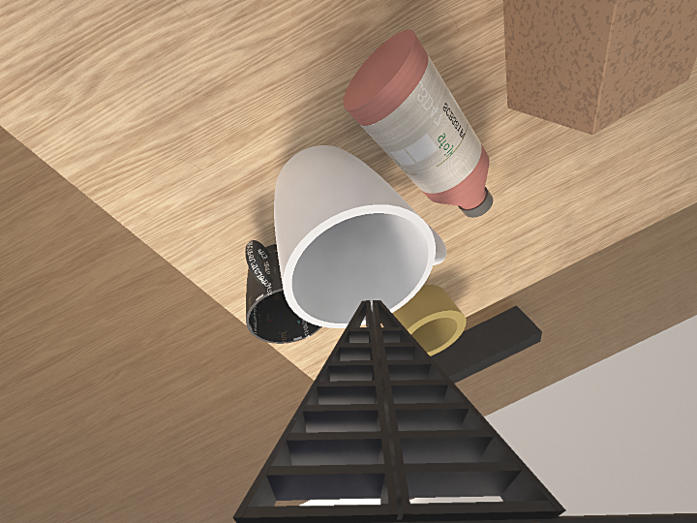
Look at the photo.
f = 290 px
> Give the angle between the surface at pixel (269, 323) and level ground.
89 deg.
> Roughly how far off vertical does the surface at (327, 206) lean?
0 deg.
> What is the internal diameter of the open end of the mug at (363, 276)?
8.8 centimeters.
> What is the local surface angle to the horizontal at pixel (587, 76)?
90 deg.
